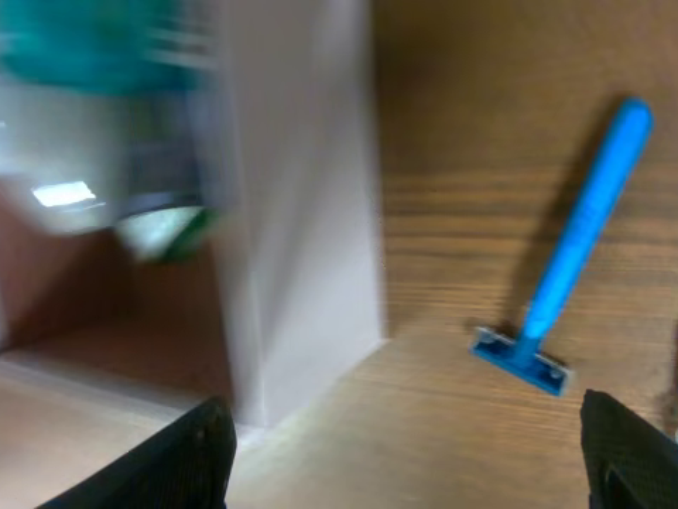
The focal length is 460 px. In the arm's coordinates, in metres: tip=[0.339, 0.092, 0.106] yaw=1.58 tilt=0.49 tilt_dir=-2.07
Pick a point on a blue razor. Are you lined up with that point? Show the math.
Blue razor: pixel (517, 358)
Where the gripper would land: (511, 287)
Gap right in the picture ≈ 0.007 m
Gap up in the picture ≈ -0.027 m
Picture right, in the arm's axes = (cos(yaw), sin(yaw)) = (cos(1.58), sin(1.58)) = (-0.009, 1.000)
Picture up, in the arm's axes = (-sin(yaw), cos(yaw)) = (-1.000, -0.009)
Move = gap right · picture right + gap up · picture up = 0.007 · (-0.009, 1.000) + (-0.027) · (-1.000, -0.009) = (0.027, 0.007) m
Goal = tip + move = (0.339, 0.092) + (0.027, 0.007) = (0.366, 0.099) m
Distance to move = √(0.027² + 0.007²) = 0.028 m
Lined up (within 0.02 m)? 0.028 ≥ 0.02, so no
